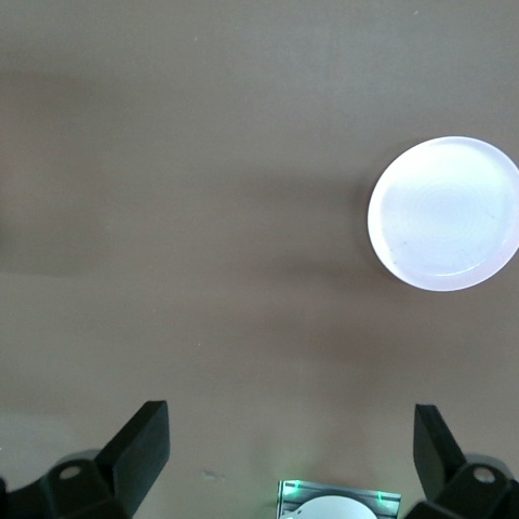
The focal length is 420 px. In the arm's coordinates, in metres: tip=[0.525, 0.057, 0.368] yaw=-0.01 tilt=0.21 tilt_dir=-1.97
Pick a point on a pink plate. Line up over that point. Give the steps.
Pink plate: at (449, 212)
Going straight down, the gripper lands at: (335, 216)
Gap right in the image ≈ 0.136 m
Gap up in the image ≈ 0.007 m
Image right, in the arm's axes = (cos(yaw), sin(yaw)) = (cos(-0.01), sin(-0.01)) = (1.000, -0.010)
Image up, in the arm's axes = (-sin(yaw), cos(yaw)) = (0.010, 1.000)
Move = gap right × image right + gap up × image up = 0.136 × (1.000, -0.010) + 0.007 × (0.010, 1.000) = (0.136, 0.006) m
Goal = tip + move = (0.525, 0.057) + (0.136, 0.006) = (0.661, 0.063) m
Length of the move = √(0.136² + 0.006²) = 0.136 m
Lined up already (within 0.02 m)? 0.136 ≥ 0.02, so no
